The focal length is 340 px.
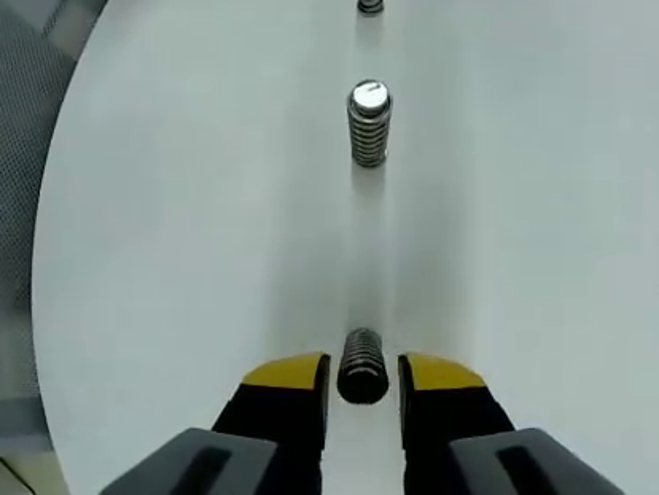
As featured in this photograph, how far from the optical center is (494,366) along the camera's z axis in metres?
0.143

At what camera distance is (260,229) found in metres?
0.160

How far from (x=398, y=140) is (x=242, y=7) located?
0.141m

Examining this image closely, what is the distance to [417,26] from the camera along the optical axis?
0.162 m

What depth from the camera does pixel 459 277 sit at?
0.149 meters

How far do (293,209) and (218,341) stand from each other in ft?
0.248

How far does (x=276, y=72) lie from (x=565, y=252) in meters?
0.184

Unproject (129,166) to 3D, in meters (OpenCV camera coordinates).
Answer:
(-0.120, -0.045, 0.172)

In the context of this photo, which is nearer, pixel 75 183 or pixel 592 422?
pixel 592 422

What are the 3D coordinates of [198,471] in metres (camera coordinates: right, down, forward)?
(-0.026, 0.043, 0.051)

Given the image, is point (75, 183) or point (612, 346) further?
point (75, 183)

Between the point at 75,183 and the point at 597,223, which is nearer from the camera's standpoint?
the point at 597,223

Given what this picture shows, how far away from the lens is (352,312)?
0.499ft

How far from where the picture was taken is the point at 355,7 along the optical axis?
167 mm

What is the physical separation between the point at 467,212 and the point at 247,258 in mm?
107

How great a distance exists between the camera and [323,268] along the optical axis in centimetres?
15.5

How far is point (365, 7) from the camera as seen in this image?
15.9 cm

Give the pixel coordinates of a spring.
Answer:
(360, 365)
